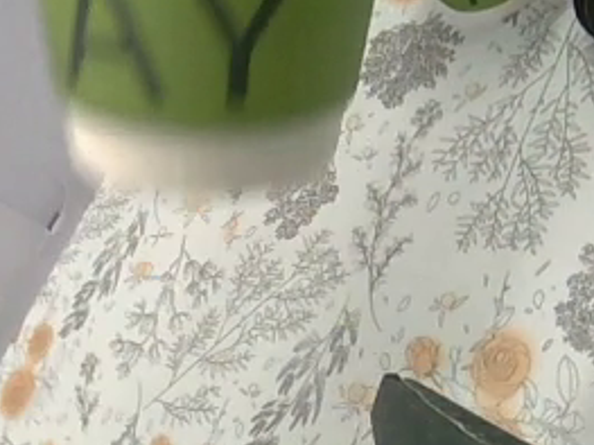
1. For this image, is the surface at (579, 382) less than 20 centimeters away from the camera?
no
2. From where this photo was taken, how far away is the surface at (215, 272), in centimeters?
54.9 centimeters
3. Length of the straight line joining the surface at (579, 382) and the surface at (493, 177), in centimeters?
11.5 centimeters
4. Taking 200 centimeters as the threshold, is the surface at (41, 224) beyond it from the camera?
no
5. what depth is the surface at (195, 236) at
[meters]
0.575 meters
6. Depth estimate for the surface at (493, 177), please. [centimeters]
46.1 centimeters
